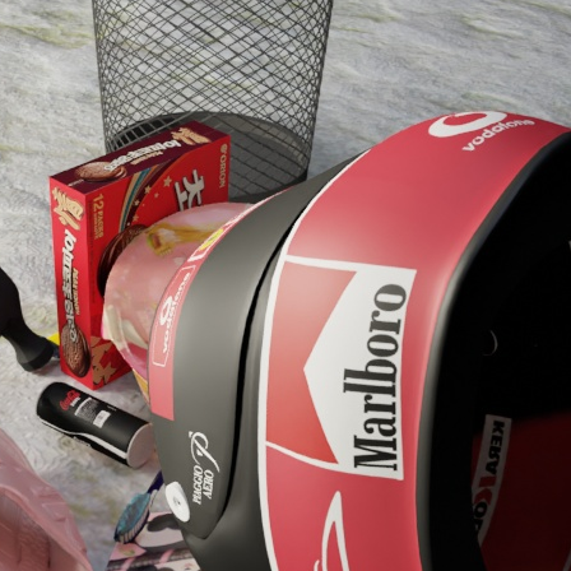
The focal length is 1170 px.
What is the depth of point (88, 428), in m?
0.75
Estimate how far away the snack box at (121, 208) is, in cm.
82.5
